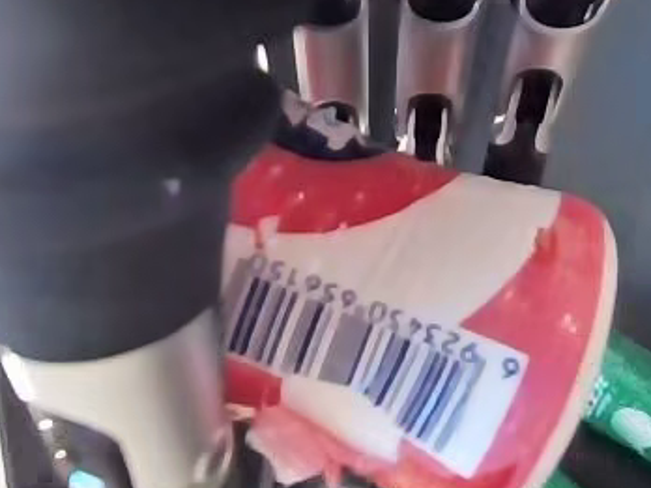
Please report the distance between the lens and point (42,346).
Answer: around 6.5 centimeters
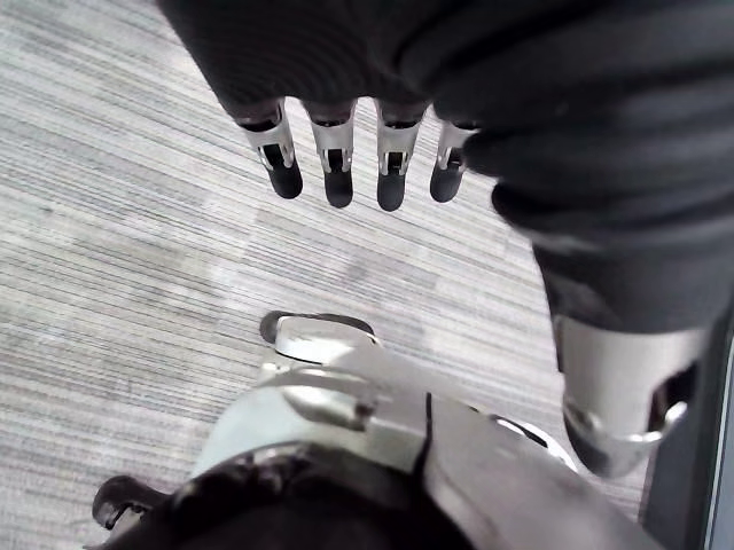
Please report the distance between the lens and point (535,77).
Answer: around 4.9 centimeters
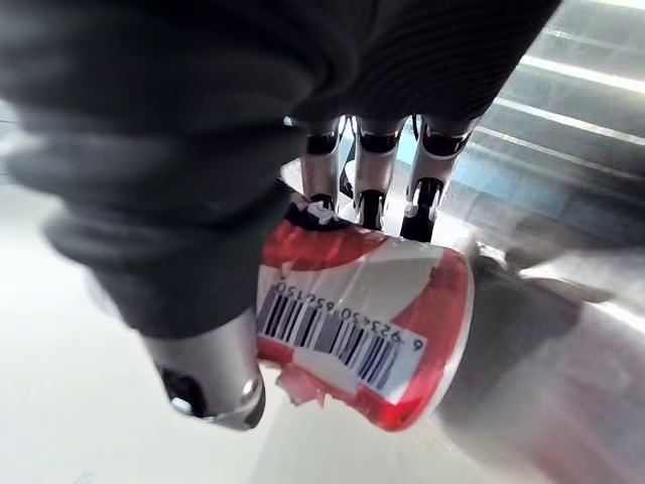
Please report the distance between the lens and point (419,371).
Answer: around 8.9 centimeters
